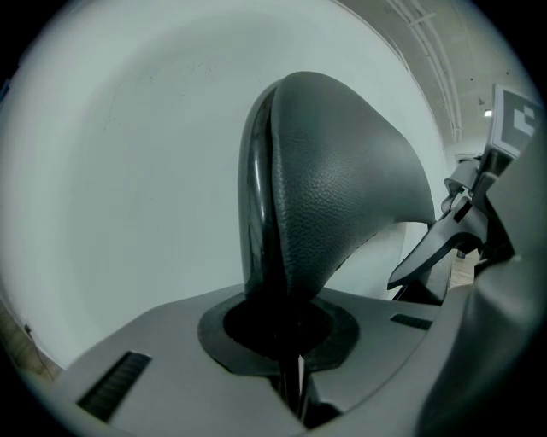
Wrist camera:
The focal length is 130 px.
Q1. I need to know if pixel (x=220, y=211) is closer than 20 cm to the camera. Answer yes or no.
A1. yes

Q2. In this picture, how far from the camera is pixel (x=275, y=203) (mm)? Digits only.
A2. 69

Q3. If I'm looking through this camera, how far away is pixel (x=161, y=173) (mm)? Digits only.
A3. 89

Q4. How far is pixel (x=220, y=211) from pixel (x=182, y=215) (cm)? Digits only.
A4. 3.4

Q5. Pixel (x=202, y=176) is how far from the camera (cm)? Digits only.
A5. 10.1

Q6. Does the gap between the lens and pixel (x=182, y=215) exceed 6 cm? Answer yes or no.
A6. yes

